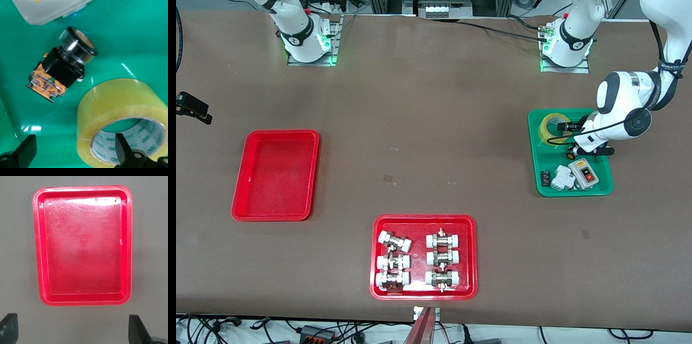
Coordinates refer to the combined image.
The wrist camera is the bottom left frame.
**Hey, is the plain red tray near 81,244 within 940 millimetres of your fingertips right now?
A: No
B: Yes**
B

